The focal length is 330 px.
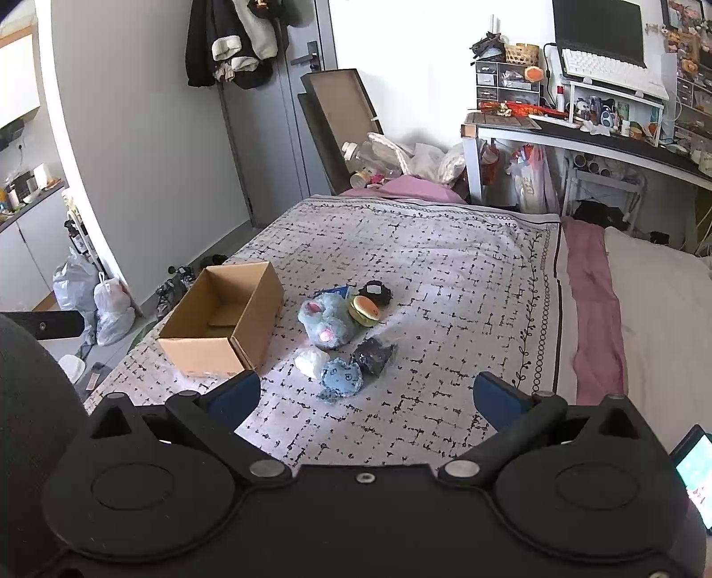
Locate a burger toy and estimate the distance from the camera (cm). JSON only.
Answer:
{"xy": [364, 310], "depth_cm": 52.0}

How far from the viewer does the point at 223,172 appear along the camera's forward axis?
68.80 inches

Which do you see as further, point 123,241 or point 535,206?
point 123,241

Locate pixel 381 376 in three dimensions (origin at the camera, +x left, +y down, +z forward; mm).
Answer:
(-22, 119, 462)

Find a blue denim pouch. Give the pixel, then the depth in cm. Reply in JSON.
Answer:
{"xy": [342, 377], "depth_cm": 44.8}

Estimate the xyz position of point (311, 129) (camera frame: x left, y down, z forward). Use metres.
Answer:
(0.189, -0.571, 1.054)

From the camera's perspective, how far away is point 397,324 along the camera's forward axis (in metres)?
0.54

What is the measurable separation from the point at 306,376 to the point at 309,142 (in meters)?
1.39

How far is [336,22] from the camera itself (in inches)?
42.50

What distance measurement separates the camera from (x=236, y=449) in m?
0.06

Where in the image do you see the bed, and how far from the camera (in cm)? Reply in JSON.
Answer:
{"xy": [444, 266], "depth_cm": 64.7}

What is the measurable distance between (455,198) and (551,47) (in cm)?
70.8

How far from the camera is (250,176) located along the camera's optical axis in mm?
1842

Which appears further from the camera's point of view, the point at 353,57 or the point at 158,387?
the point at 353,57

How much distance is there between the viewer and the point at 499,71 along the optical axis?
2.838ft

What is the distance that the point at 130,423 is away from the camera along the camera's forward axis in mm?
61

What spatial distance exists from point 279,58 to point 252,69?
15.6cm

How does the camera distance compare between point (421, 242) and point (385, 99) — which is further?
point (385, 99)

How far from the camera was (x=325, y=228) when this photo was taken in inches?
33.97

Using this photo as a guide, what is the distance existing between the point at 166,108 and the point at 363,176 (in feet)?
3.69
